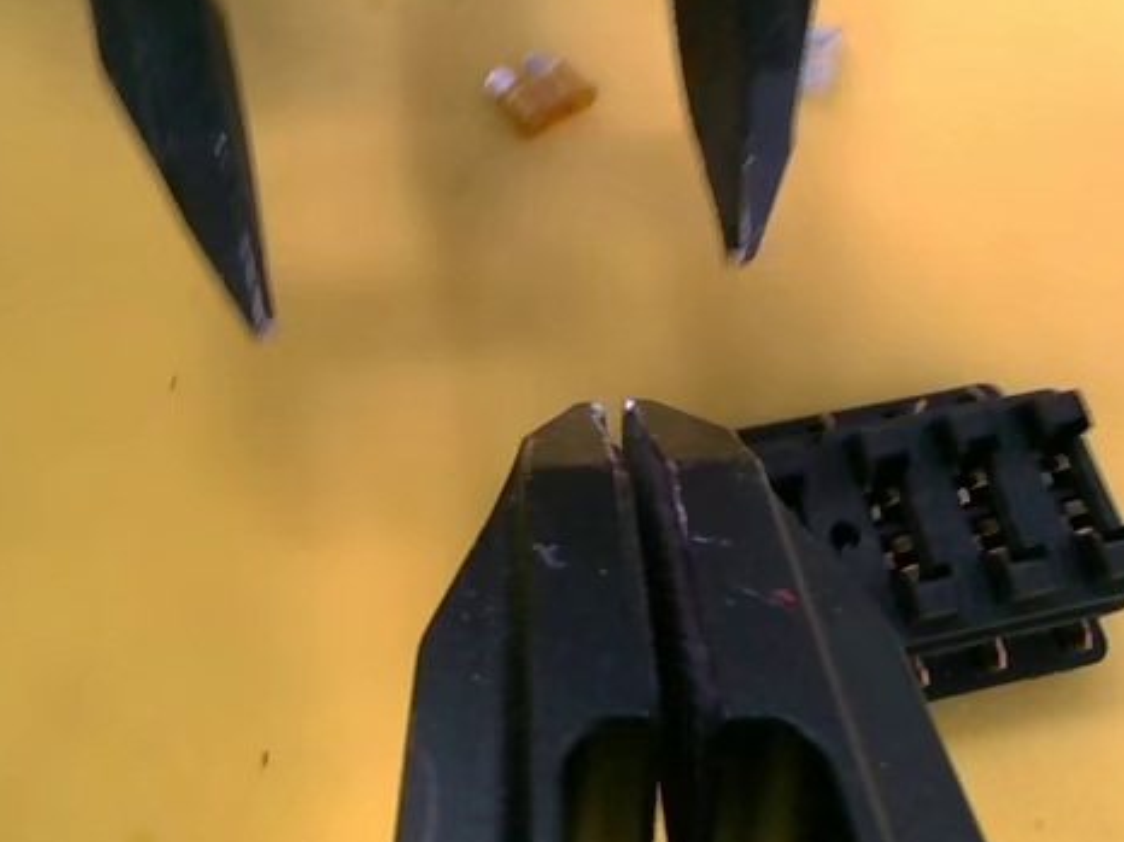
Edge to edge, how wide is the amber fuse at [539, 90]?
The physical width of the amber fuse at [539, 90] comes out to 19 millimetres.
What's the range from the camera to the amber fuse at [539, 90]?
The distance from the camera to the amber fuse at [539, 90] is 201 millimetres.
